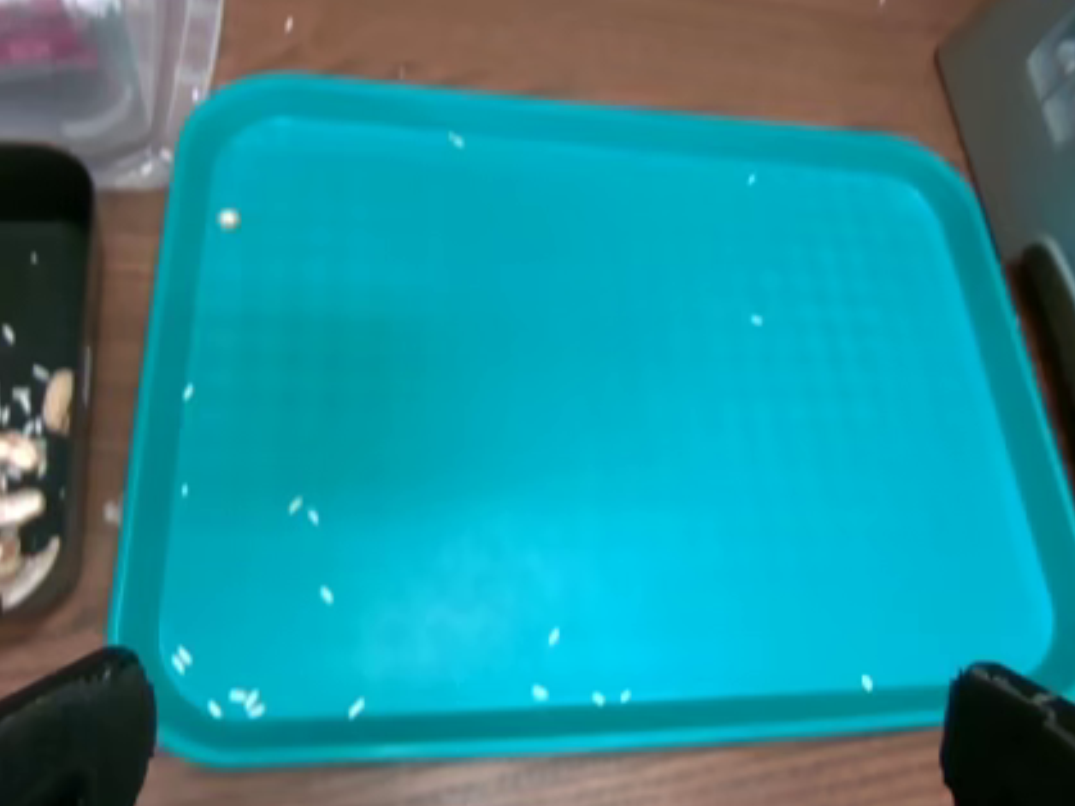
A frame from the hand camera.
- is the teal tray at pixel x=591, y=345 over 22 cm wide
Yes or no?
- Yes.
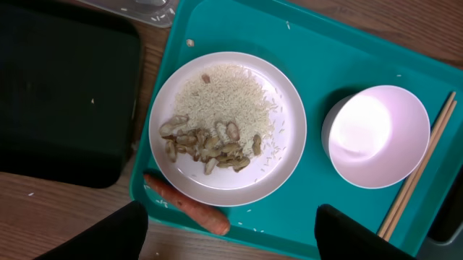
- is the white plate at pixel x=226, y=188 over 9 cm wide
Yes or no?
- Yes.
